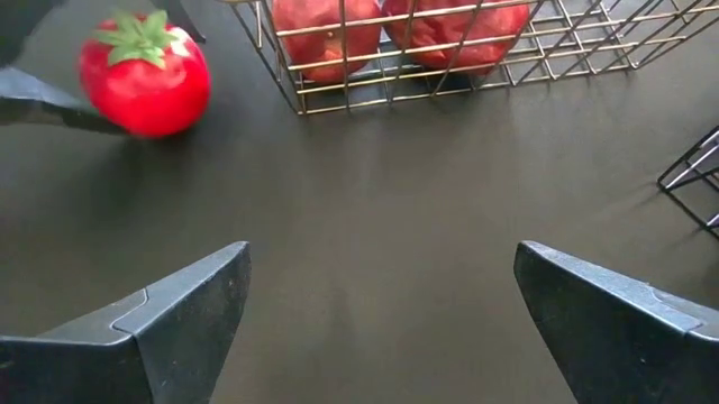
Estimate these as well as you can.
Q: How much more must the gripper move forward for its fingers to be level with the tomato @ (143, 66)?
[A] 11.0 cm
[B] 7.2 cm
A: A
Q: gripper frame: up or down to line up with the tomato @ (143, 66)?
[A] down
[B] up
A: B
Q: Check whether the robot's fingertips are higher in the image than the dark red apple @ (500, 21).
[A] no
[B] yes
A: A
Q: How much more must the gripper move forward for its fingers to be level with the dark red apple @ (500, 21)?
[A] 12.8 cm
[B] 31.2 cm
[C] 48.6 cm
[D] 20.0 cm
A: A
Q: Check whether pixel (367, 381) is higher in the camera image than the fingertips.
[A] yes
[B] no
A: B
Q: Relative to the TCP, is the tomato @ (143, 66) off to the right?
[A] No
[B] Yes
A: A
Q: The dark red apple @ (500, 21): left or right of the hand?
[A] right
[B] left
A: A
